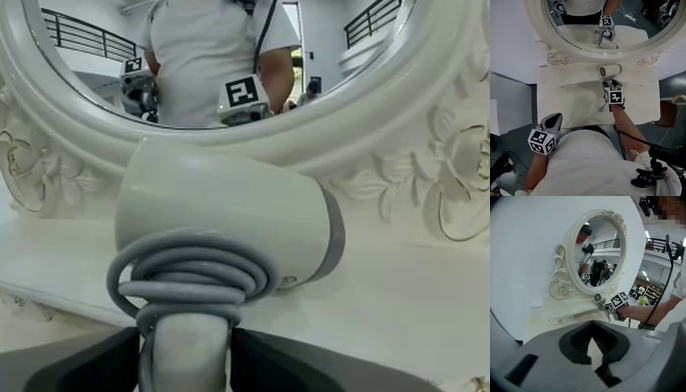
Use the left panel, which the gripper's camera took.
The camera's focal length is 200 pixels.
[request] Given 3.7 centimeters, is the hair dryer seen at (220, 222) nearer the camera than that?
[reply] no
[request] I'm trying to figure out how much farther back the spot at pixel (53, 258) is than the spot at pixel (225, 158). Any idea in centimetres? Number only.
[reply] 3.4
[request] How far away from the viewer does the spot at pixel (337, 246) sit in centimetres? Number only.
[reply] 11.4
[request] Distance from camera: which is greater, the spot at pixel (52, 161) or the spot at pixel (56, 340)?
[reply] spot at pixel (52, 161)
